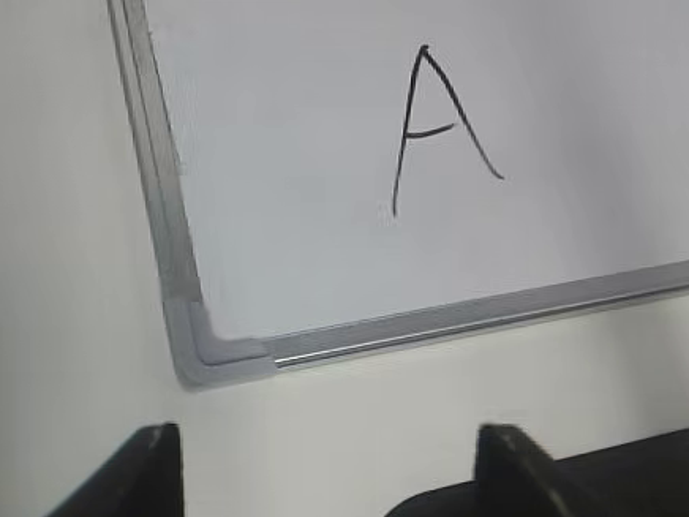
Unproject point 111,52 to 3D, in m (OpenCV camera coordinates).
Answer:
(-0.129, -0.114, 0.429)

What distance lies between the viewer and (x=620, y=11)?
502 mm

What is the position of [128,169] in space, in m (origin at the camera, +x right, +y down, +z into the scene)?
(-0.115, -0.047, 0.410)

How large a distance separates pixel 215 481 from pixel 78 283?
0.12 m

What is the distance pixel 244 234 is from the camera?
1.337 feet

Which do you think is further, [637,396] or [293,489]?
[637,396]

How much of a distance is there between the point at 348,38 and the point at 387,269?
14.1 centimetres

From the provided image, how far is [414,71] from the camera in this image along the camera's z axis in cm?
45.8

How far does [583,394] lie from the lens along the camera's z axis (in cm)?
42.3

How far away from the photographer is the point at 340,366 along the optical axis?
0.40m

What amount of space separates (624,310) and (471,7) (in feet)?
0.66

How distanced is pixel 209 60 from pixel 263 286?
134 mm

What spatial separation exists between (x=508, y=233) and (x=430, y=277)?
0.175 feet

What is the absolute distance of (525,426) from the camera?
411 mm

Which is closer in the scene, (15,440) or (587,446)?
(15,440)

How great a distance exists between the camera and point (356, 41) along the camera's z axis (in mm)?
457

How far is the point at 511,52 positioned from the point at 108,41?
0.23 metres

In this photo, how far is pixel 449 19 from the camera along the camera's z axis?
475 mm

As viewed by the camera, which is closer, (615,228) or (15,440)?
(15,440)

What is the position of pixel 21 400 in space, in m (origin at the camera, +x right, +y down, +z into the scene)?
(-0.154, 0.068, 0.363)

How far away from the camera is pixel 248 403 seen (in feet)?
1.26
